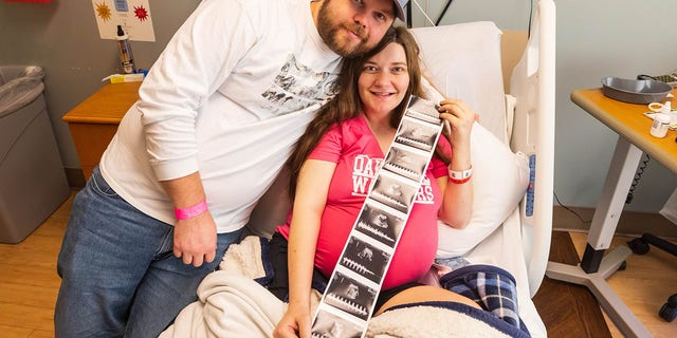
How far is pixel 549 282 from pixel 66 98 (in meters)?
2.40

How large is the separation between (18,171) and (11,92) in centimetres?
36

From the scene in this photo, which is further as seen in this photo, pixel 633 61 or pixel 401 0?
pixel 633 61

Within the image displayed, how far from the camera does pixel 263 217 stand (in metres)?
1.51

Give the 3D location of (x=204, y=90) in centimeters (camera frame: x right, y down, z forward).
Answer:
(-32, -19, 113)

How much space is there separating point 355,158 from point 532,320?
605 millimetres

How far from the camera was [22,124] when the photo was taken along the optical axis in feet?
7.18

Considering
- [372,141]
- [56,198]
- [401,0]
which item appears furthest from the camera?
[56,198]

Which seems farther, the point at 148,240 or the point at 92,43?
the point at 92,43

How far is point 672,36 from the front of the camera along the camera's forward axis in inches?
74.6

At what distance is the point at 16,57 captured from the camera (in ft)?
7.40

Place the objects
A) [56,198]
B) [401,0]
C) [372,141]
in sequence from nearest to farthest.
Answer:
[401,0]
[372,141]
[56,198]

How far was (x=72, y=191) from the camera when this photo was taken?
8.61 ft

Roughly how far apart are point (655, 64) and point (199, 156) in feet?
6.05

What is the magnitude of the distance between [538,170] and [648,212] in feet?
4.89

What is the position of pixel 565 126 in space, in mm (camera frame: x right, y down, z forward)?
(1002, -189, 2111)

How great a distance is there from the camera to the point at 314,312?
116cm

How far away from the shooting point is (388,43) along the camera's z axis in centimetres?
128

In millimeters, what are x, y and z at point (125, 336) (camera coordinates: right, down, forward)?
(-583, 459, 1309)

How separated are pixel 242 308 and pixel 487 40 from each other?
1.21 m

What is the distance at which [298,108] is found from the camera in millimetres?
1294

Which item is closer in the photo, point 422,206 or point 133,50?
point 422,206

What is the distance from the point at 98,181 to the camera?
1.27 meters
